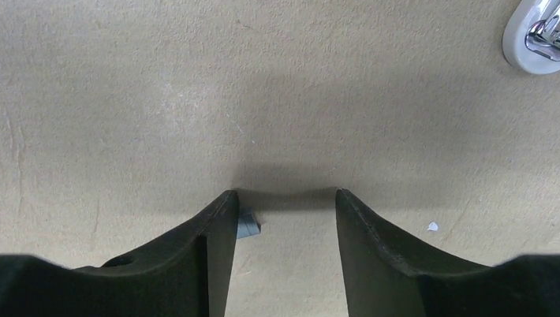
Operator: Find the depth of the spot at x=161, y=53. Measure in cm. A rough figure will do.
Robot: 12 cm, roughly.
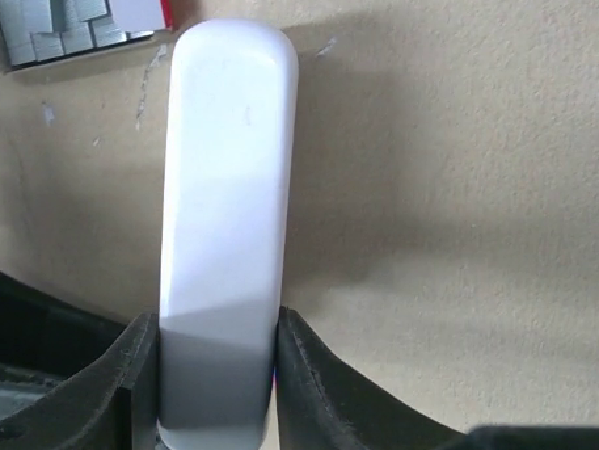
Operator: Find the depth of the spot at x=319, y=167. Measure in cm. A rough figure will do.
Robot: 18 cm, roughly.
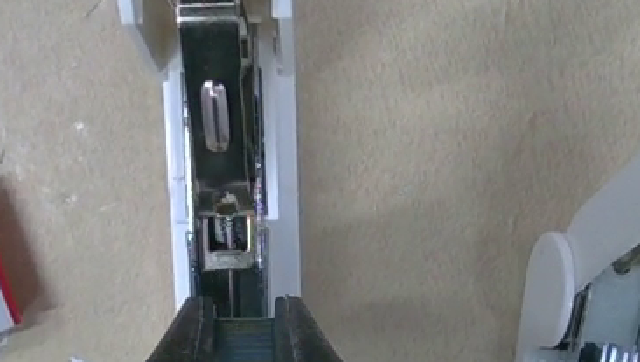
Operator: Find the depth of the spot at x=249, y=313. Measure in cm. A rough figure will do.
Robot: 15 cm, roughly.
